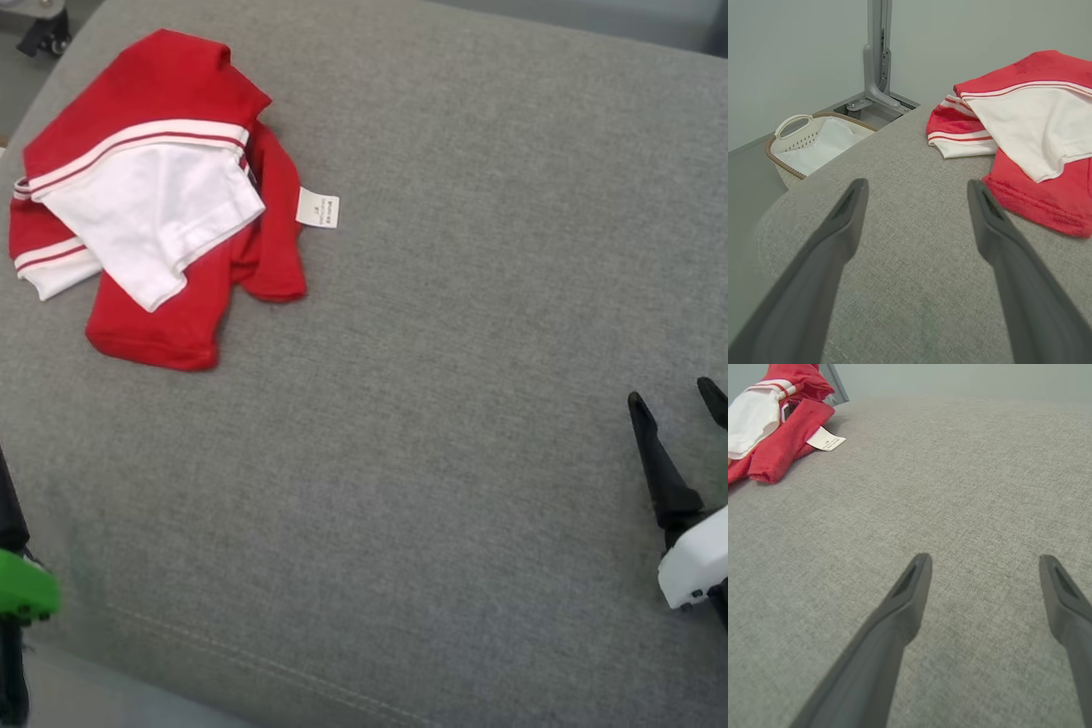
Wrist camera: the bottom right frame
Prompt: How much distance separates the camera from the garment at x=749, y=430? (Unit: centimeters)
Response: Approximately 32.8 cm

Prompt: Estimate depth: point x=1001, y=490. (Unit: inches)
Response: Approximately 6.4 in

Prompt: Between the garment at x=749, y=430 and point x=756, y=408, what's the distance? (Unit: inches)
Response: Approximately 1.0 in

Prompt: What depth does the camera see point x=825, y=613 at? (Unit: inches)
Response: Approximately 5.9 in

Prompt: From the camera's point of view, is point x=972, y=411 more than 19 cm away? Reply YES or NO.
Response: YES

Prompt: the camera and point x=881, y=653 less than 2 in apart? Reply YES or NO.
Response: NO

